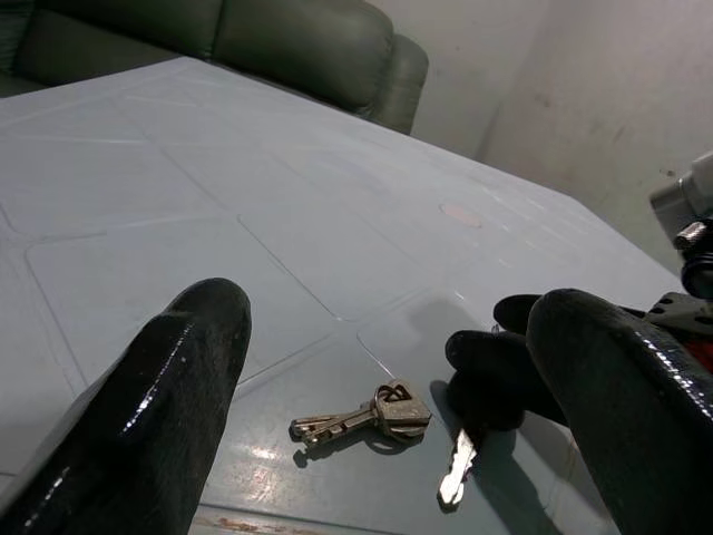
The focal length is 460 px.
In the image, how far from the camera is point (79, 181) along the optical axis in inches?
9.70

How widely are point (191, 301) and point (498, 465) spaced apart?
0.14 m

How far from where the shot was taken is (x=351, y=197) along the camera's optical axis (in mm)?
393

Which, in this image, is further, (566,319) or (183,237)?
(183,237)

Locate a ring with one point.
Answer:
[373, 415]

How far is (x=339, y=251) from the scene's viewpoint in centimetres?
28.8

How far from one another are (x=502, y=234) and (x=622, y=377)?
0.41 meters

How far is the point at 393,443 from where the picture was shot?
0.16m

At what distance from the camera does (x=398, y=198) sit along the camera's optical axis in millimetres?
442

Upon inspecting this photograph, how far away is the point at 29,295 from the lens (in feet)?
0.52

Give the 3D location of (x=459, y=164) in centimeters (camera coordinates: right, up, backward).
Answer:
(15.5, 16.5, -72.9)

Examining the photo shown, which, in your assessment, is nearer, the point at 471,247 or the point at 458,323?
the point at 458,323

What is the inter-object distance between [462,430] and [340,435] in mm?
55

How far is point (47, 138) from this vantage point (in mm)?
279

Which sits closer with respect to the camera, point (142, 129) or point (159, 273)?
point (159, 273)

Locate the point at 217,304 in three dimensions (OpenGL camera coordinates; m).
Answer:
(-0.027, -0.007, -0.086)

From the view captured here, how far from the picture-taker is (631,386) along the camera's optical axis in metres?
0.07

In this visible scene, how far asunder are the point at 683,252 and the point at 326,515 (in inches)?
5.40
